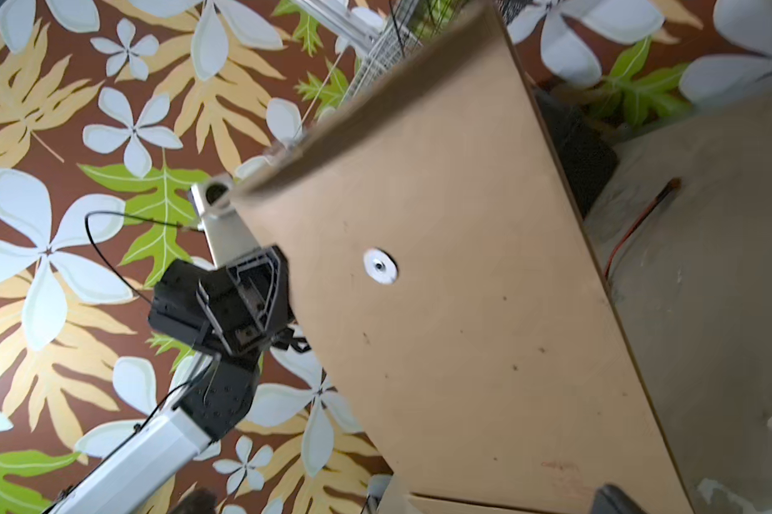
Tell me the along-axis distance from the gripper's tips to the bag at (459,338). Approx. 5.8 inches.
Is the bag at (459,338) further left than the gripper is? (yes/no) No.
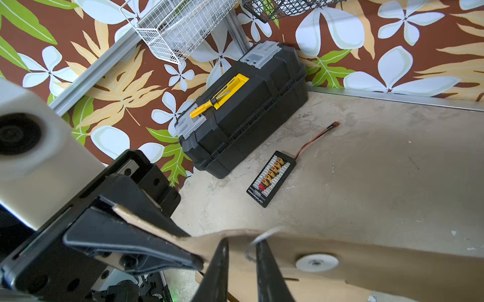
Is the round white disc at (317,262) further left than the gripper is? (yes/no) No.
